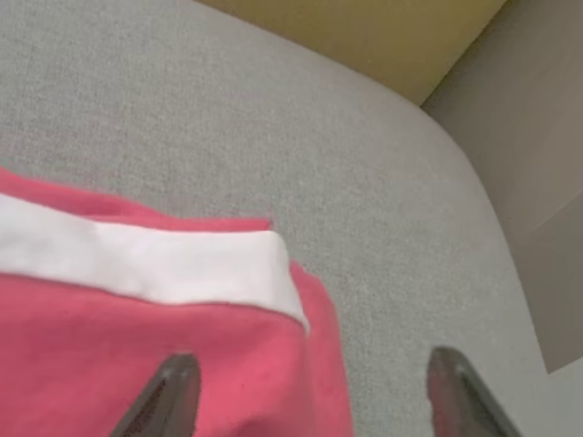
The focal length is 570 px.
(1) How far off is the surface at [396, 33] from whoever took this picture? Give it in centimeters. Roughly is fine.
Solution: Roughly 48 cm
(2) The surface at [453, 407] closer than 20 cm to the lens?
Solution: Yes
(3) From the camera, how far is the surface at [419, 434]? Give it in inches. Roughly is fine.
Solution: Roughly 9 in
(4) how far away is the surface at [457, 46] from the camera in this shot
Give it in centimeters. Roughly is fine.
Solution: Roughly 49 cm
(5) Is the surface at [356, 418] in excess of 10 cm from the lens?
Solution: Yes
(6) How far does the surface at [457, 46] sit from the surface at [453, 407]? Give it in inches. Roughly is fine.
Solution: Roughly 18 in
